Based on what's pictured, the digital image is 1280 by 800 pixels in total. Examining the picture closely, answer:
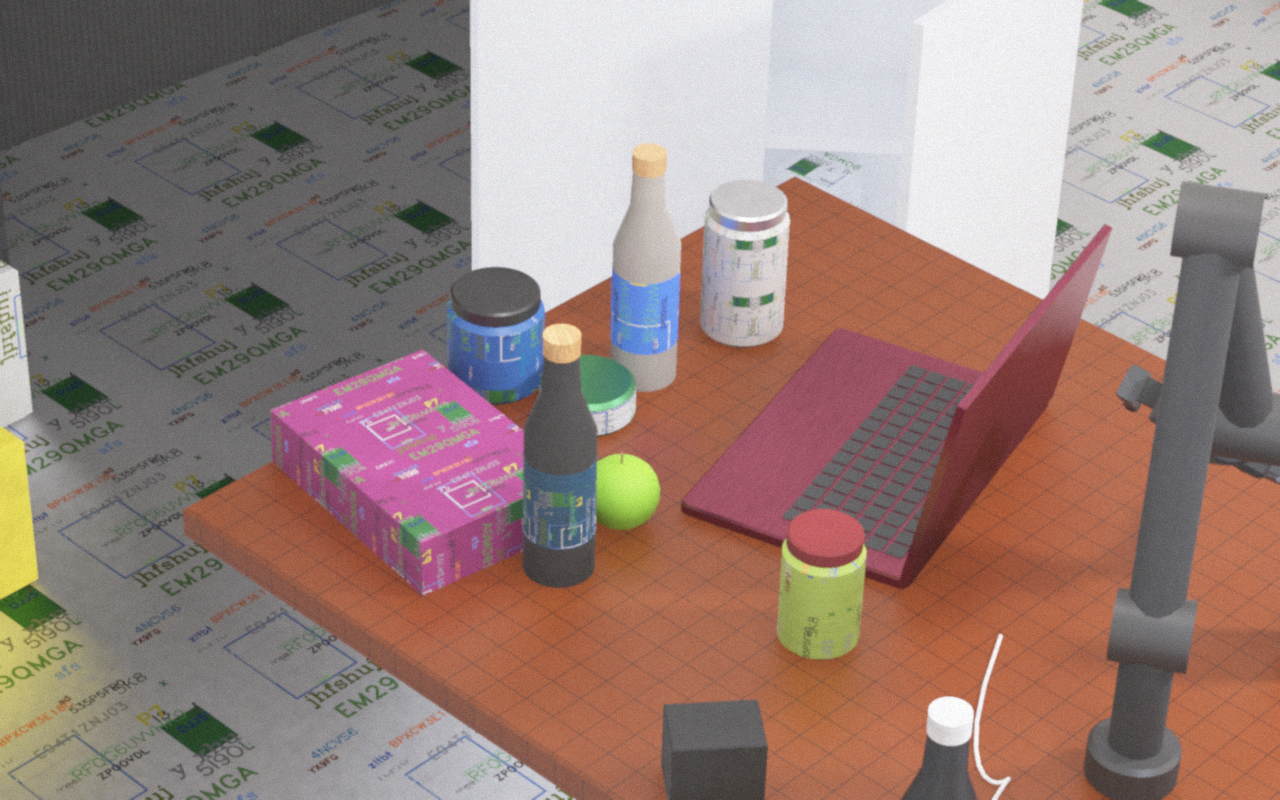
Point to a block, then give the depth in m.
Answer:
[714,751], 2.350 m

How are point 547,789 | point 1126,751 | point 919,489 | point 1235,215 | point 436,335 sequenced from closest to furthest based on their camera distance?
point 1235,215 → point 1126,751 → point 919,489 → point 547,789 → point 436,335

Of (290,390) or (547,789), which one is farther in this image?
(290,390)

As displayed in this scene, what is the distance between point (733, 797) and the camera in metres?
2.38

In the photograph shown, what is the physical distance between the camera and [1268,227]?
4.62 metres

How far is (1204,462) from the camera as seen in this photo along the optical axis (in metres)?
2.29

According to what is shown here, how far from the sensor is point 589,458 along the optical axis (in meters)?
2.54

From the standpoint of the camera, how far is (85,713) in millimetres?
3675

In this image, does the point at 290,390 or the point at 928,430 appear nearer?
the point at 928,430

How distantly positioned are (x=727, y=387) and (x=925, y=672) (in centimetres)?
41.9

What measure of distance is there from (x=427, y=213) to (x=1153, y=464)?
2409 mm

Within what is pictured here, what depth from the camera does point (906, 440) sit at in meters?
2.76

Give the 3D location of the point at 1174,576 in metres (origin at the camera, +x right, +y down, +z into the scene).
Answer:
(0.391, 0.129, 2.312)

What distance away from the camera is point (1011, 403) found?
265.0cm

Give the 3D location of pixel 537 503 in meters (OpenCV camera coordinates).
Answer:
(-0.083, 0.084, 2.555)

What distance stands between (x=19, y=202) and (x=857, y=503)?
7.299 ft

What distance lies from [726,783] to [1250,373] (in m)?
0.49

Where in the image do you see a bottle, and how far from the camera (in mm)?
[646,277], 2761 mm

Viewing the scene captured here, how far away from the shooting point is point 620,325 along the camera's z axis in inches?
110.26
